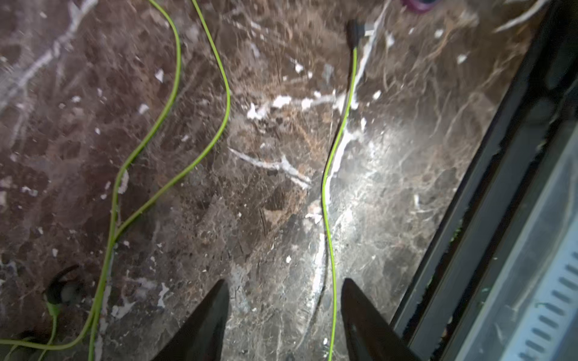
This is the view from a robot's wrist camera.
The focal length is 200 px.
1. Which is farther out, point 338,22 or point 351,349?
Point 338,22
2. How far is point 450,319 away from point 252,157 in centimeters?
20.7 centimetres
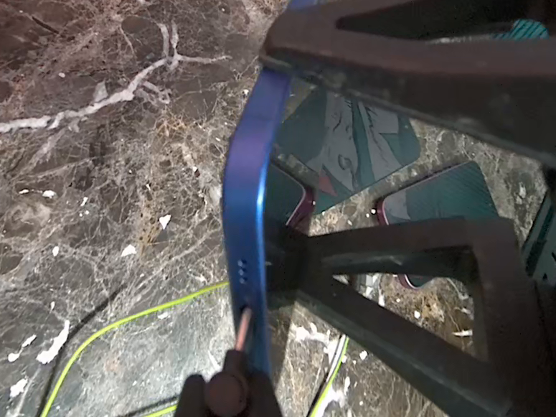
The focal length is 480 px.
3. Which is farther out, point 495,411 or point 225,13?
Point 225,13
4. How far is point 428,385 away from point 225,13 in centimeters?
28.5 centimetres
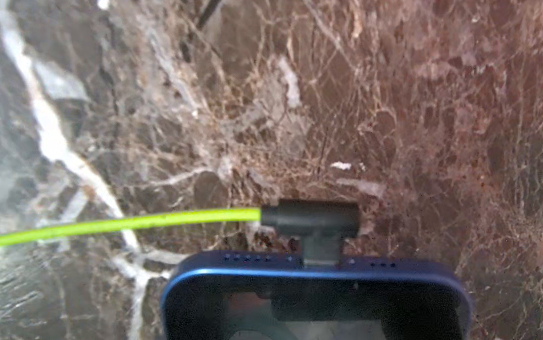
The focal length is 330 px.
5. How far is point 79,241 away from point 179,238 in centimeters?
3.1 centimetres
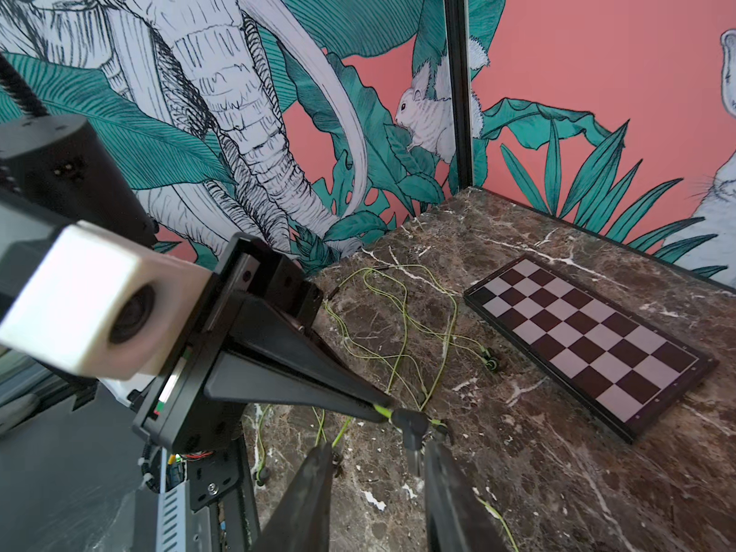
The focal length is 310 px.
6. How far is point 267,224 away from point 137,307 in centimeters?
63.5 centimetres
